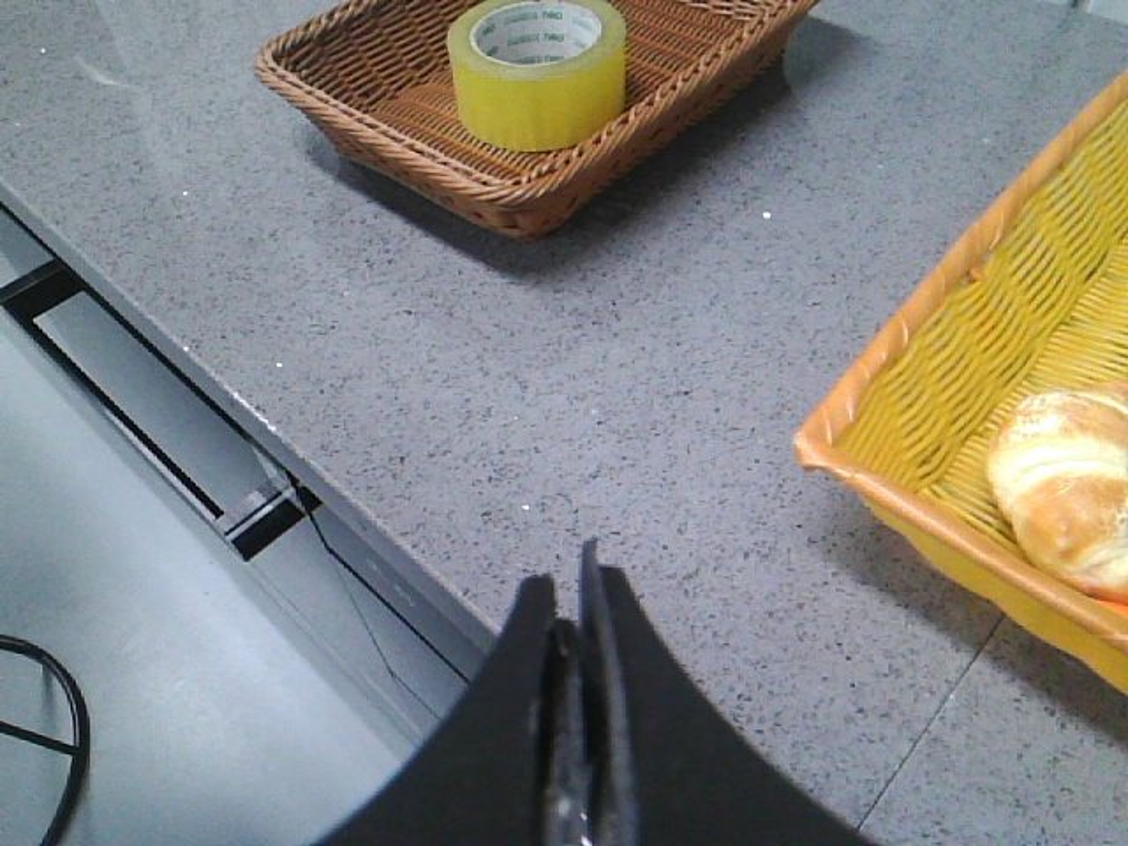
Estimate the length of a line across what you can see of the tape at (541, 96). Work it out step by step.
True size ≈ 10.4 cm
Edges: (453, 75), (624, 75)
Size in the image = 624 - 453 = 171 px
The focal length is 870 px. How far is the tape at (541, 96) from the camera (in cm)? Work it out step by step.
Distance from the camera = focal length · true size / size in the image = 870 · 10.4 / 171 = 52.9 cm
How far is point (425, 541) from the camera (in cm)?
37.8
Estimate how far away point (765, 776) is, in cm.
6.9
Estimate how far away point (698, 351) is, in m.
0.441
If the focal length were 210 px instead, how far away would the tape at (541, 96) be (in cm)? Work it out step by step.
Distance from the camera = focal length · true size / size in the image = 210 · 10.4 / 171 = 12.8 cm
